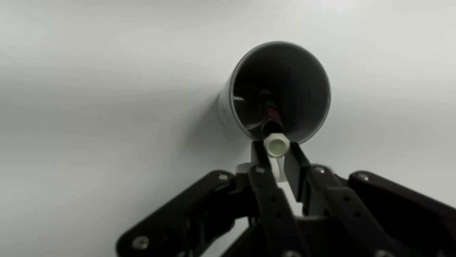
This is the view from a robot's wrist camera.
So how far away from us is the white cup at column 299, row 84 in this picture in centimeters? The white cup at column 299, row 84 sits about 23 centimeters away.
